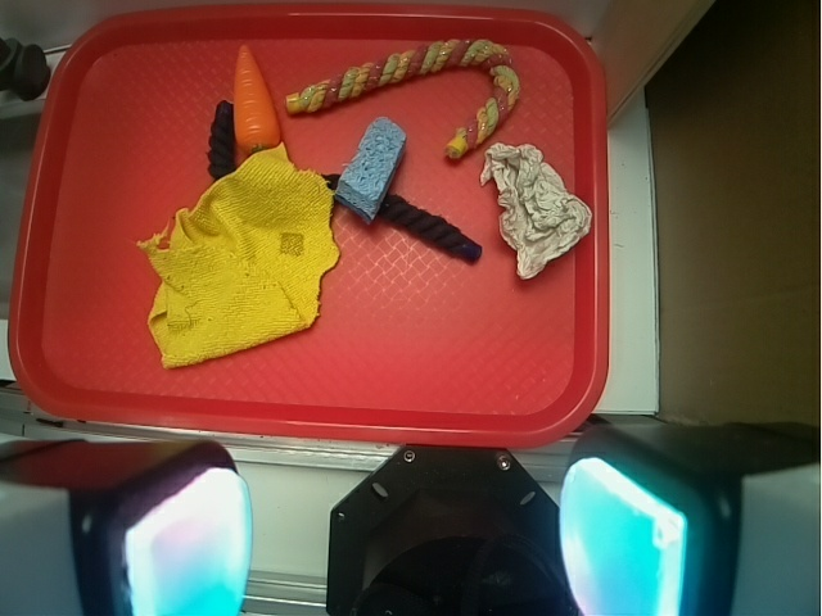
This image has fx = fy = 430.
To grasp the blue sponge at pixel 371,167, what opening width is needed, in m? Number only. 0.027
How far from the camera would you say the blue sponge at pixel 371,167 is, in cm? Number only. 26.0
